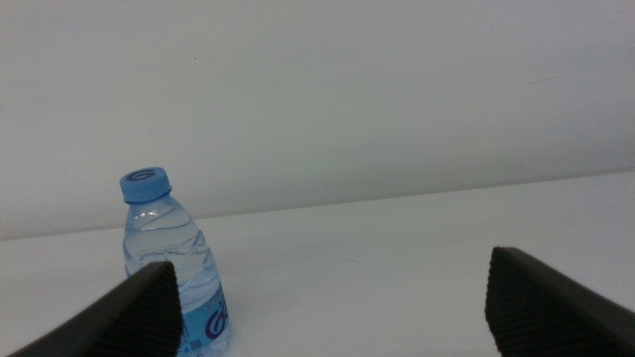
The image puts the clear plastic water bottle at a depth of 12.8 inches.
